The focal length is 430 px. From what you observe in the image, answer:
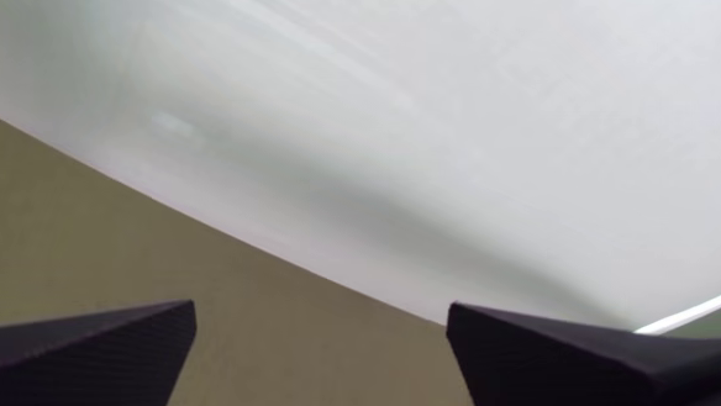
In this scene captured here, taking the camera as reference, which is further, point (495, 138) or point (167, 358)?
point (495, 138)

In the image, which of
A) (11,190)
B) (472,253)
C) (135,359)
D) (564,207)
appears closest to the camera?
(135,359)

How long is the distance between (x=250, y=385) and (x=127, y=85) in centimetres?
34.1

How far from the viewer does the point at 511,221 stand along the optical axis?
1.826ft

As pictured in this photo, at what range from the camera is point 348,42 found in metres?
0.348

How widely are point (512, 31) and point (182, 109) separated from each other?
32.9 centimetres

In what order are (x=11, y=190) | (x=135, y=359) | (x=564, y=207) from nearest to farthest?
(x=135, y=359) < (x=11, y=190) < (x=564, y=207)

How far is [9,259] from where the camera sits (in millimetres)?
300

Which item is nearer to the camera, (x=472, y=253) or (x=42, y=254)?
(x=42, y=254)

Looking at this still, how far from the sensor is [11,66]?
0.334 metres

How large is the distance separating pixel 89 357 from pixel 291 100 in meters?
0.368

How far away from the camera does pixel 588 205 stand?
1.710ft

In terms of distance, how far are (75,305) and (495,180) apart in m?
0.475

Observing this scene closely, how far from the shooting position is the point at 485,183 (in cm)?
49.5

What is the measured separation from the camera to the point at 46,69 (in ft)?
1.136

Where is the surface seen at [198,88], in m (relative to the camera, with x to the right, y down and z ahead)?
(-0.158, -0.114, 0.386)

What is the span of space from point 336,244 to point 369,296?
88 millimetres

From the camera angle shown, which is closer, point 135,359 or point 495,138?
point 135,359

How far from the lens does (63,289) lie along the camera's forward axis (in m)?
0.329

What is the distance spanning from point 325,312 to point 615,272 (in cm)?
54.5

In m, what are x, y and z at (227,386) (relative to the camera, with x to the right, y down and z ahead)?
(-0.134, 0.191, 0.397)

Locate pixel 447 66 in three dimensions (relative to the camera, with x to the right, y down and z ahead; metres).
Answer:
(0.080, -0.122, 0.363)

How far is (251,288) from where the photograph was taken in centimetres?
47.0
